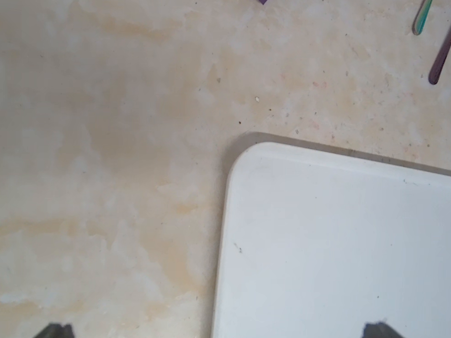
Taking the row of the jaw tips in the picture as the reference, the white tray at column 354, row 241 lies above it.
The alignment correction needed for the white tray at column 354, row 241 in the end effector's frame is 13 cm right and 10 cm down.
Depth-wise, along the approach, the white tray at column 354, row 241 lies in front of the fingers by 15 cm.
